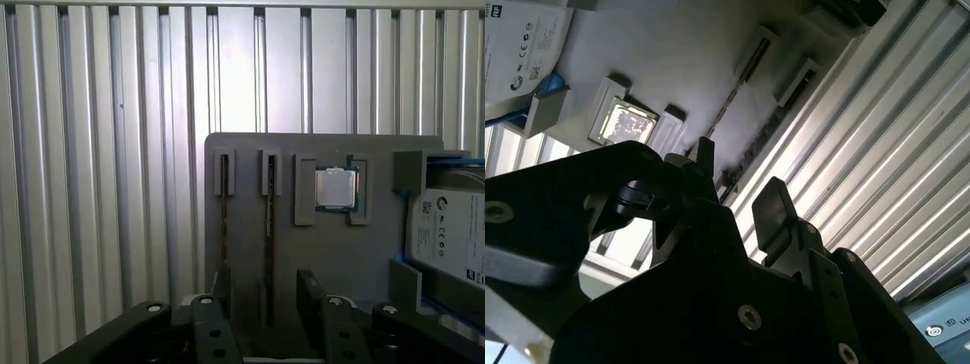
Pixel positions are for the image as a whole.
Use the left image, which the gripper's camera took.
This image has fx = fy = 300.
Estimate how far the ram @ 269,220 lies from the spot at 439,120 in the physical scene. Round it. Say it as you would aloud.

seventeen centimetres

43 centimetres — is the spot at 215,244 closer than that to the camera? Return a boolean.

true

How far does the ram @ 269,220 lie from the point of view of this shot? Round it. Say it as you would aloud.

twenty-four centimetres

